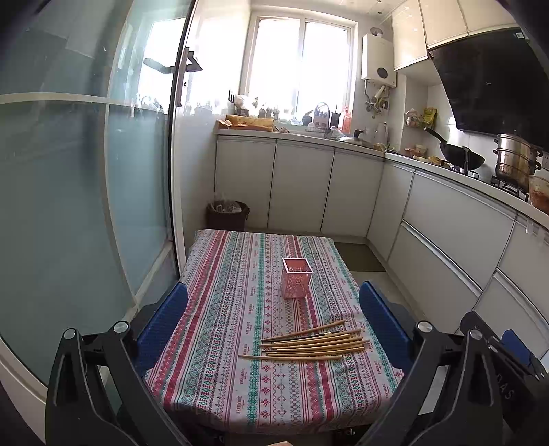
> Planning a pinch grasp on the pink lattice utensil holder at <296, 271>: how wide is it?
A. 3.2 in
B. 1.5 in
A.
> Estimate how far from the lens the pink lattice utensil holder at <296, 271> is.
A. 52.8 in
B. 24.6 in
B.
> quick check: the chopstick at <338, 323> or the dark waste bin at <216, 220> closer to cam?
A. the chopstick
B. the dark waste bin
A.
> Roughly how far is the dark waste bin at <216, 220> from the chopstick at <338, 323> in the actual scene?
A. 37.9 in
B. 62.6 in
A.
> Give me the longest visible dimension of the pink lattice utensil holder at <296, 271>.
A. 7.3 in
B. 4.8 in
B.
